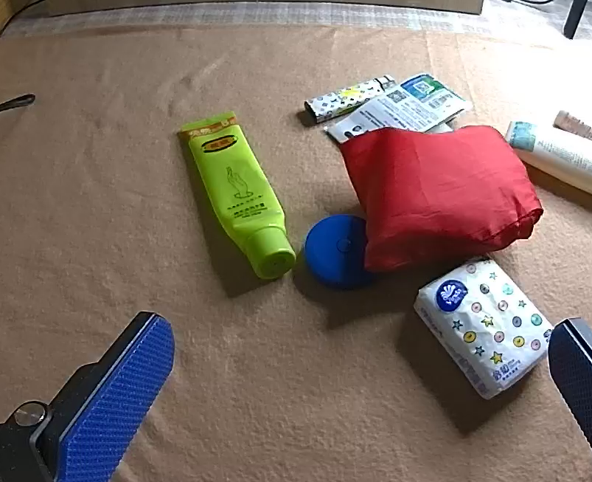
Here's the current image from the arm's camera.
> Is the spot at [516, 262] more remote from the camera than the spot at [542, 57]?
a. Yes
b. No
b
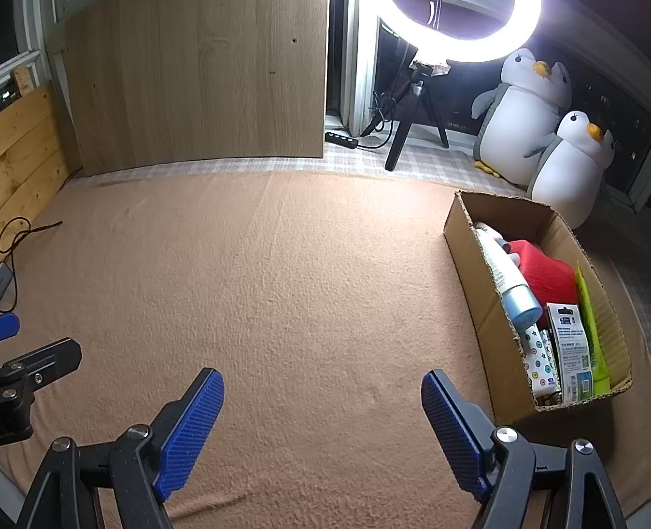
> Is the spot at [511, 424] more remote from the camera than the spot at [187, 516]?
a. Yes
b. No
a
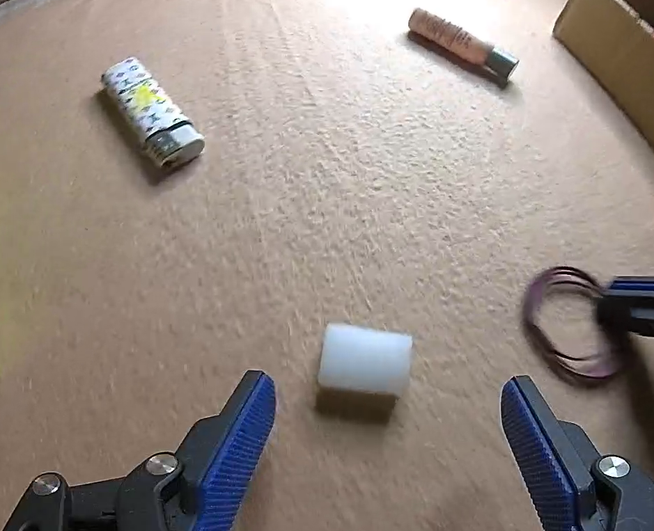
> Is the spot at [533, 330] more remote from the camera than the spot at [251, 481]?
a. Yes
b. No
a
